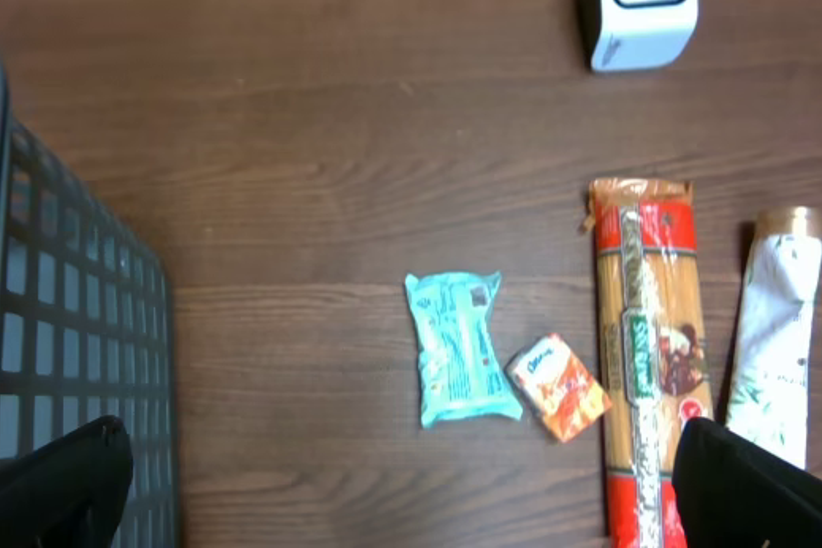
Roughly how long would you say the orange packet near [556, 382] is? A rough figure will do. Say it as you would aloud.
seven centimetres
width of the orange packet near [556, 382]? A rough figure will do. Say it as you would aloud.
five centimetres
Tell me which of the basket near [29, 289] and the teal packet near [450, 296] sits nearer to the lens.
the basket
